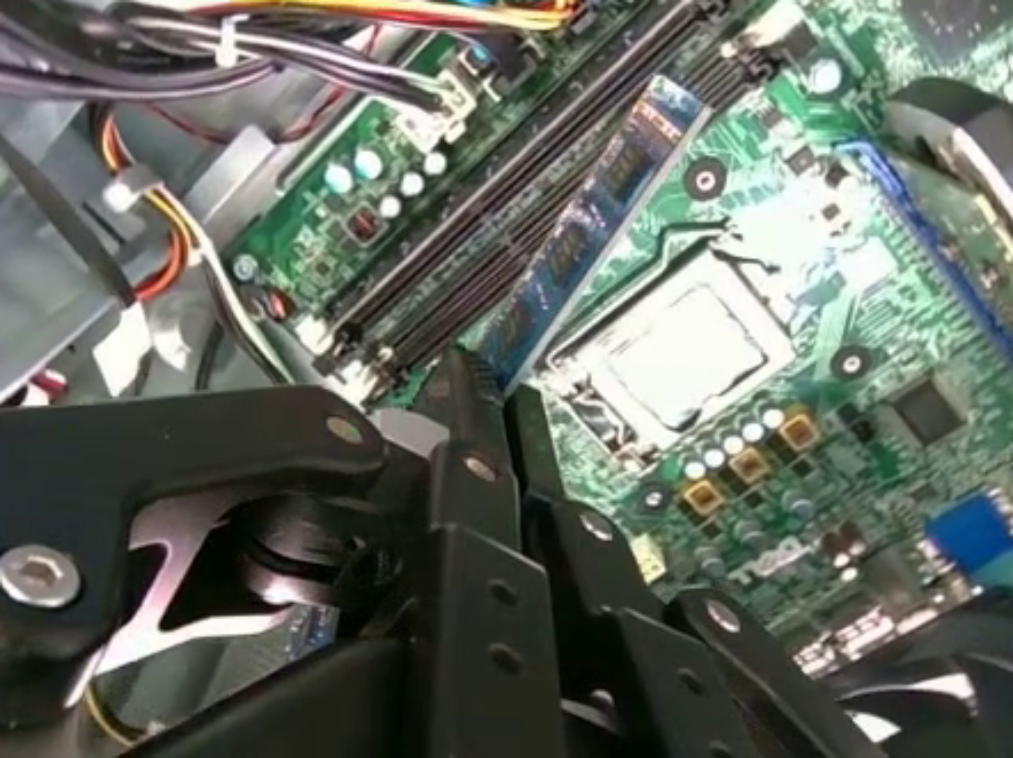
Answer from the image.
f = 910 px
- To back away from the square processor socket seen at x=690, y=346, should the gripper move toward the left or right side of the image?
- Left.
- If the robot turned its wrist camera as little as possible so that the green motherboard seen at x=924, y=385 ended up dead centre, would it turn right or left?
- Right.
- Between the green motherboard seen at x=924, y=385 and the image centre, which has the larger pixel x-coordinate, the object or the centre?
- The object.
